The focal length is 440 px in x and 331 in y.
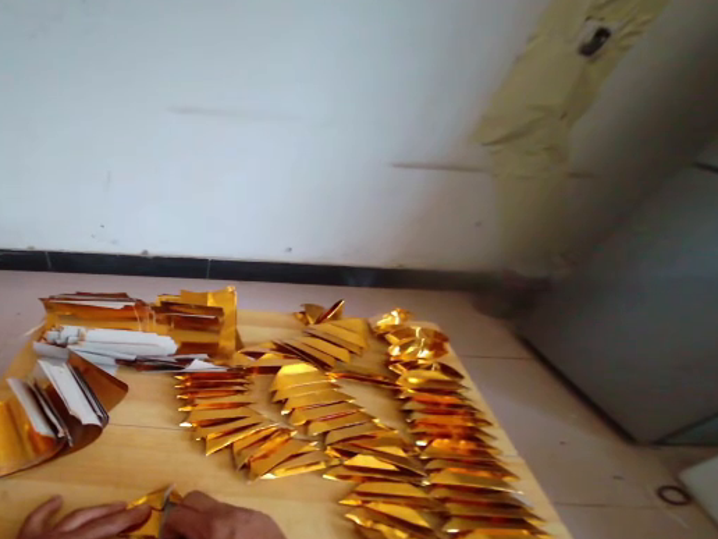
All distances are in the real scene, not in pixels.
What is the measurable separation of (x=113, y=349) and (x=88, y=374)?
0.048 meters

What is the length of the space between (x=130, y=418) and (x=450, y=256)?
1628mm

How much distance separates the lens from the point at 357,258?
178.1cm

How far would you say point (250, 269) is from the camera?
1.735 meters

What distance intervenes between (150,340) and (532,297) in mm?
1582

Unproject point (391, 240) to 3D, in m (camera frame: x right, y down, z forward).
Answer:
(0.095, -0.132, 1.791)

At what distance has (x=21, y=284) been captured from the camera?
5.240ft

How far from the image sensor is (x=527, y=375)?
158.1 centimetres

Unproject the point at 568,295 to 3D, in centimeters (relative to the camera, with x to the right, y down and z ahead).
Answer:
(60.8, 13.0, 169.6)

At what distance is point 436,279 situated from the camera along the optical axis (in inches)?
79.67

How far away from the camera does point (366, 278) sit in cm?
202.2

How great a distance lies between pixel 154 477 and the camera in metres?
0.346

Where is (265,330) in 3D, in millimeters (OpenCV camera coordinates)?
(-127, 111, 625)

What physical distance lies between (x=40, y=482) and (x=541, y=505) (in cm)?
48.6

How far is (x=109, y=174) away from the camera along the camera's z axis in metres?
1.331

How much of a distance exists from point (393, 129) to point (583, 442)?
1286mm

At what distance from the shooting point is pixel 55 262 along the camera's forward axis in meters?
1.479

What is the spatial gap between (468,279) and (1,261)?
1.820 m
